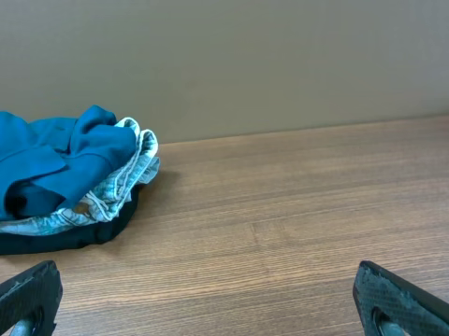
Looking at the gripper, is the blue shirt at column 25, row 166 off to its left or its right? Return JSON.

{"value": "left"}

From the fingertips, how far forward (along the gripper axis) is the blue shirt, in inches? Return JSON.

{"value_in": 9.0}

